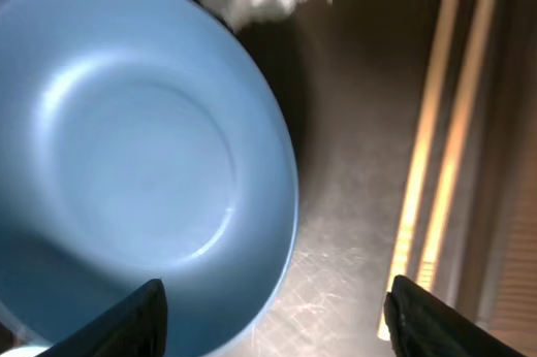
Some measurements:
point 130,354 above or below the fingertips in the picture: below
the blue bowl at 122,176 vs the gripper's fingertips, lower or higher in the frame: higher
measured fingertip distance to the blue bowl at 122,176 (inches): 6
